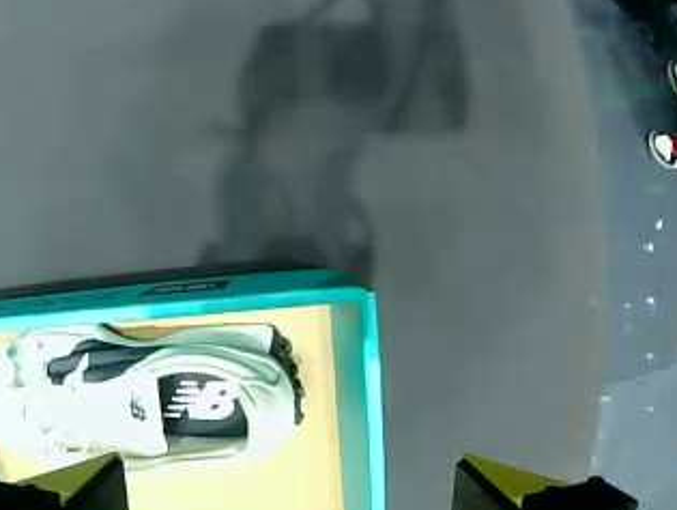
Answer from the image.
How far is the spot at pixel (486, 343) from me, looking through this camera, in mm?
394
What distance is there between the spot at pixel (95, 224) and the spot at pixel (295, 270), in mm?
174
Find the distance between the spot at pixel (95, 224) and the camera. (Unit: mm)
342
Give an estimate of the distance between the spot at pixel (157, 130) and the spot at pixel (486, 343). (Unit: mm)
341
Along the viewing direction, how far away is the spot at pixel (295, 270), in mm?
366
what is distance of the spot at pixel (181, 252) to the camera
(Unit: mm)
354
How far is the spot at pixel (407, 282) from the spot at pixel (181, 252), in mm?
188
For this image, determine the depth of the spot at pixel (407, 282). (Unit: mm)
381
